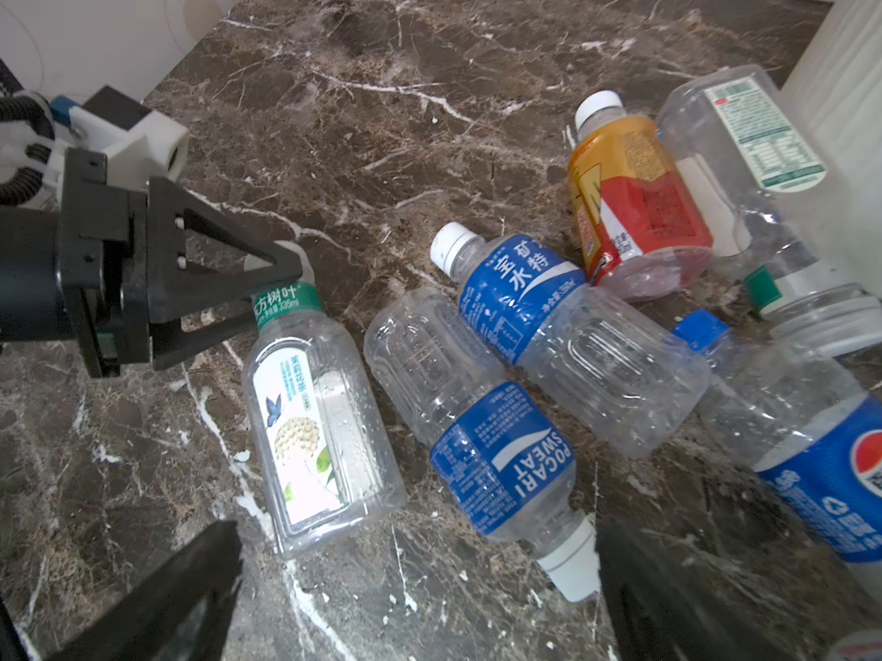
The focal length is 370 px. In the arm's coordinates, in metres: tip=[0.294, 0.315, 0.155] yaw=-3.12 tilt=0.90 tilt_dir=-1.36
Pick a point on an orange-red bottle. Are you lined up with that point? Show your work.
Orange-red bottle: pixel (641, 226)
Where the gripper would land if it went straight down: (467, 516)
Offset right in the image ≈ 0.106 m
Offset up in the image ≈ 0.134 m
Image right, in the arm's axes = (cos(yaw), sin(yaw)) = (cos(-3.12), sin(-3.12)) = (-1.000, -0.022)
Image up, in the arm's axes = (-sin(yaw), cos(yaw)) = (0.022, -1.000)
Move = offset right × image right + offset up × image up = 0.106 × (-1.000, -0.022) + 0.134 × (0.022, -1.000) = (-0.103, -0.136) m
Goal = tip + move = (0.294, 0.315) + (-0.103, -0.136) = (0.191, 0.179) m
Distance to move = √((-0.103)² + (-0.136)²) = 0.171 m
Lined up (within 0.02 m)? 0.171 ≥ 0.02, so no
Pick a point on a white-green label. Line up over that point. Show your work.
White-green label: pixel (784, 163)
Where the gripper would land if it went straight down: (467, 516)
Offset right in the image ≈ 0.179 m
Offset up in the image ≈ 0.157 m
Image right, in the arm's axes = (cos(yaw), sin(yaw)) = (cos(-3.12), sin(-3.12)) = (-1.000, -0.022)
Image up, in the arm's axes = (-sin(yaw), cos(yaw)) = (0.022, -1.000)
Move = offset right × image right + offset up × image up = 0.179 × (-1.000, -0.022) + 0.157 × (0.022, -1.000) = (-0.176, -0.161) m
Goal = tip + move = (0.294, 0.315) + (-0.176, -0.161) = (0.118, 0.154) m
Distance to move = √((-0.176)² + (-0.161)²) = 0.239 m
Lined up before moving (within 0.02 m)? 0.239 ≥ 0.02, so no
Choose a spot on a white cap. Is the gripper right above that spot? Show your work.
White cap: pixel (604, 99)
Where the gripper would land if it went straight down: (467, 516)
Offset right in the image ≈ 0.111 m
Offset up in the image ≈ 0.240 m
Image right, in the arm's axes = (cos(yaw), sin(yaw)) = (cos(-3.12), sin(-3.12)) = (-1.000, -0.022)
Image up, in the arm's axes = (-sin(yaw), cos(yaw)) = (0.022, -1.000)
Move = offset right × image right + offset up × image up = 0.111 × (-1.000, -0.022) + 0.240 × (0.022, -1.000) = (-0.106, -0.242) m
Goal = tip + move = (0.294, 0.315) + (-0.106, -0.242) = (0.188, 0.073) m
Distance to move = √((-0.106)² + (-0.242)²) = 0.264 m
Lined up (within 0.02 m)? 0.264 ≥ 0.02, so no
